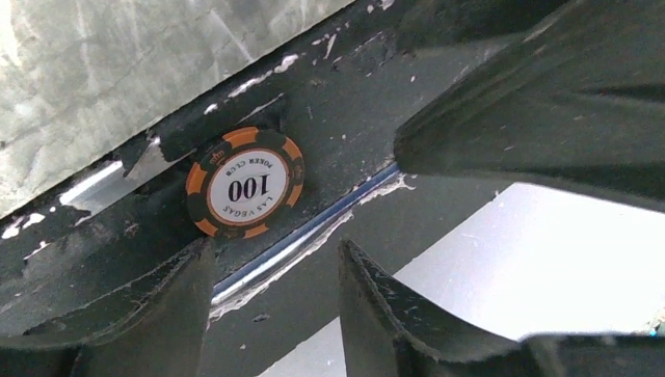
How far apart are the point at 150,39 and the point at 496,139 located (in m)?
0.084

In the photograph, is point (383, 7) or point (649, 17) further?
point (383, 7)

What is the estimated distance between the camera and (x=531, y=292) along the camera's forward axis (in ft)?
1.000

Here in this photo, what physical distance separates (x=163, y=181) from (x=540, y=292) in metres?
0.275

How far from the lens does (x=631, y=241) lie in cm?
36.0

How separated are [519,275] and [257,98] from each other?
21.7 cm

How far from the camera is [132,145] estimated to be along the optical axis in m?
0.116

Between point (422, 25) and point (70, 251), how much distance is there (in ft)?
0.385

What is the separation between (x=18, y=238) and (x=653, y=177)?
5.81 inches

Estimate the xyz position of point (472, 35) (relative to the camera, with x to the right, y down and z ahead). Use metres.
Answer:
(0.038, -0.042, 0.127)

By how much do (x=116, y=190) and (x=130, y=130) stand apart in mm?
18

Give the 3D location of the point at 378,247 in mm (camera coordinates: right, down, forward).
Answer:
(19, 25, 191)

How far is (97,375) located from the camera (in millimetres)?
58

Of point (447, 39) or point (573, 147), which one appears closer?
point (573, 147)

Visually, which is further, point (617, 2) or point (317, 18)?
point (317, 18)

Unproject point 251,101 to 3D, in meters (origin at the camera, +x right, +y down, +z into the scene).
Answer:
(-0.024, -0.026, 0.130)

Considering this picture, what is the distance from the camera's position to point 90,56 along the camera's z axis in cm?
10.1

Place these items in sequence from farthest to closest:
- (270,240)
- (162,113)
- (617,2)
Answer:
1. (270,240)
2. (162,113)
3. (617,2)

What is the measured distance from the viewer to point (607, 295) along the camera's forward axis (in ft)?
1.300

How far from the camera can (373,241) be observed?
18.7 centimetres

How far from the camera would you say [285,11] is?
123mm

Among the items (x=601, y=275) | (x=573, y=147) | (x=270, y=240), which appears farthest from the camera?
(x=601, y=275)

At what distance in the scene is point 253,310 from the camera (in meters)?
0.168
